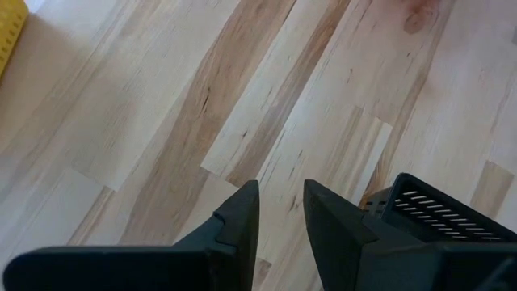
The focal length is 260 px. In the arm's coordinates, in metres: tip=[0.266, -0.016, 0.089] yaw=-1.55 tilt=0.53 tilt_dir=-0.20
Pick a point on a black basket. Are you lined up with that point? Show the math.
Black basket: pixel (412, 205)
Going straight down, the gripper lands at: (257, 193)
Gap right in the image ≈ 0.116 m
Gap up in the image ≈ -0.011 m
Image right, in the arm's axes = (cos(yaw), sin(yaw)) = (cos(-1.55), sin(-1.55)) = (0.021, -1.000)
Image up, in the arm's axes = (-sin(yaw), cos(yaw)) = (1.000, 0.021)
Move = gap right × image right + gap up × image up = 0.116 × (0.021, -1.000) + (-0.011) × (1.000, 0.021) = (-0.009, -0.116) m
Target = tip + move = (0.266, -0.016) + (-0.009, -0.116) = (0.257, -0.132) m
Distance to move = √((-0.009)² + (-0.116)²) = 0.116 m
Lined up (within 0.02 m)? 0.116 ≥ 0.02, so no
